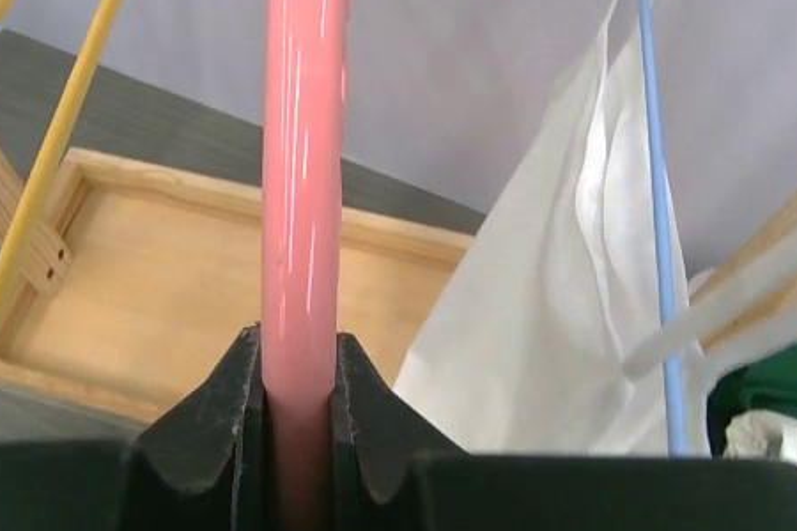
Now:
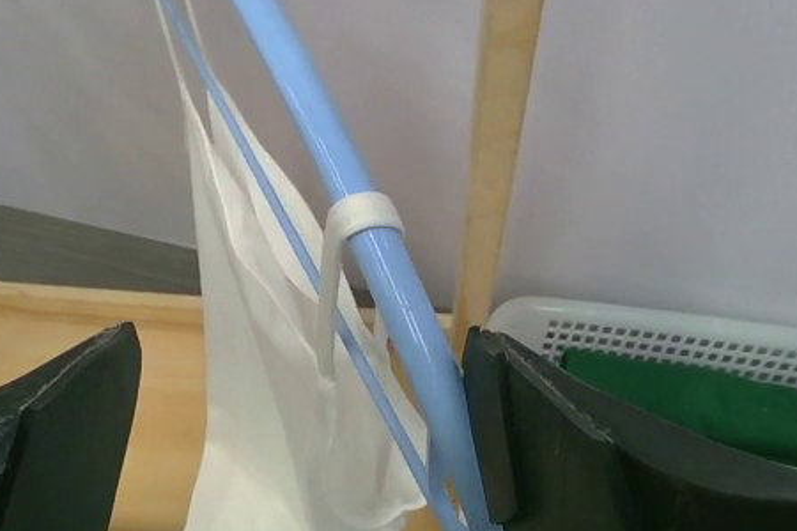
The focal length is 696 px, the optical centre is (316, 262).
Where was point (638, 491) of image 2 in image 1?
on the gripper
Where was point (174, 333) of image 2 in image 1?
hidden
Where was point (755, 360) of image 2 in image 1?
out of view
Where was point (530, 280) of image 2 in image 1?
[721, 249]
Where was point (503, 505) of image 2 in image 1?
on the gripper
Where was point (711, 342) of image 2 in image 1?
out of view
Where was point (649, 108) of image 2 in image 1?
out of view
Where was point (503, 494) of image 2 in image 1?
on the gripper
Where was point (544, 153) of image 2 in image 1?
out of view
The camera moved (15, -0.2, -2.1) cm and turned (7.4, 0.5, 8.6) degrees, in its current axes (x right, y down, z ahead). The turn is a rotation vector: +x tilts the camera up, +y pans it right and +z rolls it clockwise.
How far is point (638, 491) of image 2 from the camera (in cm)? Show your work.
Match in image 1: it moves with the camera, so can't triangulate
Depth by eye ≈ 7.6 cm
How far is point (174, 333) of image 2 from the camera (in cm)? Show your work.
Match in image 1: hidden, so can't triangulate
Depth by eye ≈ 69.1 cm
